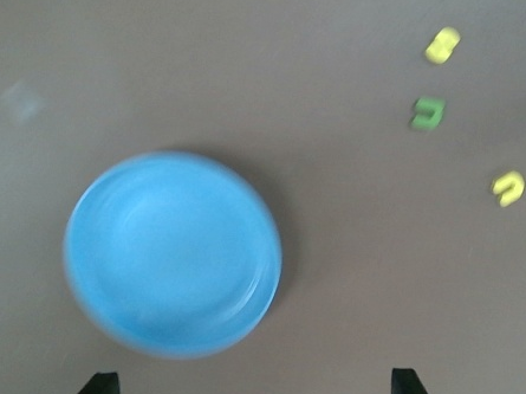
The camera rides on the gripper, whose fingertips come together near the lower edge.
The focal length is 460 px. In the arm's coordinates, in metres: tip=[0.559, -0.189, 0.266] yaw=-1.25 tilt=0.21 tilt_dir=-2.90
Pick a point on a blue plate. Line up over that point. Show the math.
Blue plate: pixel (173, 253)
Where the gripper would land: (280, 186)
Error right in the image ≈ -0.106 m
Error up in the image ≈ -0.064 m
Image right, in the arm's axes = (cos(yaw), sin(yaw)) = (cos(-1.25), sin(-1.25)) = (0.315, -0.949)
Image up, in the arm's axes = (-sin(yaw), cos(yaw)) = (0.949, 0.315)
Move = error right * image right + error up * image up = -0.106 * (0.315, -0.949) + (-0.064) * (0.949, 0.315) = (-0.094, 0.080) m
Goal = tip + move = (0.559, -0.189) + (-0.094, 0.080) = (0.465, -0.109) m
Distance to move = sqrt((-0.094)^2 + 0.080^2) = 0.123 m
Lined up before the move (within 0.02 m)? 0.123 >= 0.02, so no
